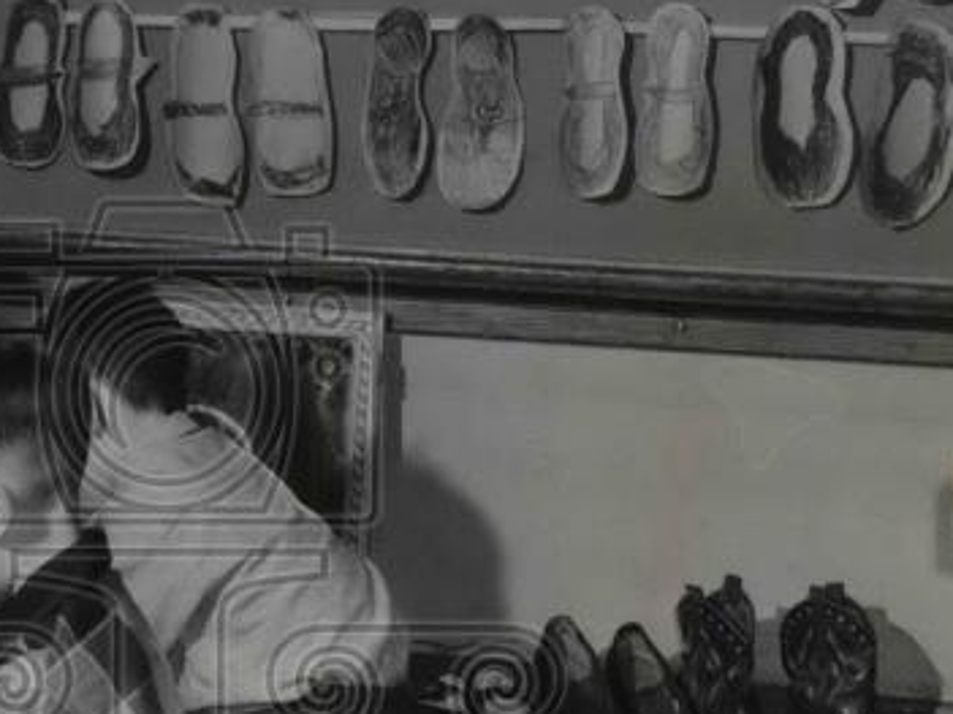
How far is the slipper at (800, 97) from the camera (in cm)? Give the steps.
Edge pixels: (807, 7), (806, 210)
Actual span across the view ≈ 18.0 cm
Span in pixels = √((807 - 806)² + (210 - 7)²) = 203 px
Focal length ≈ 3050 px
Distance from the camera = focal length · actual span / span in pixels = 3050 · 18.0 / 203 = 270.4 cm
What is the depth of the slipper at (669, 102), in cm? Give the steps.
Edge pixels: (673, 3), (676, 200)
Actual span across the view ≈ 17.5 cm
Span in pixels = √((676 - 673)² + (200 - 3)²) = 197 px
Distance from the camera = focal length · actual span / span in pixels = 3050 · 17.5 / 197 = 270.9 cm
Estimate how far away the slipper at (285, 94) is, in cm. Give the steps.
Edge pixels: (282, 13), (299, 198)
Actual span across the view ≈ 16.5 cm
Span in pixels = √((299 - 282)² + (198 - 13)²) = 186 px
Distance from the camera = focal length · actual span / span in pixels = 3050 · 16.5 / 186 = 270.6 cm
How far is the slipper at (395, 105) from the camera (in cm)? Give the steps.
Edge pixels: (399, 7), (397, 202)
Actual span across the view ≈ 17.4 cm
Span in pixels = √((399 - 397)² + (202 - 7)²) = 195 px
Distance from the camera = focal length · actual span / span in pixels = 3050 · 17.4 / 195 = 272.2 cm
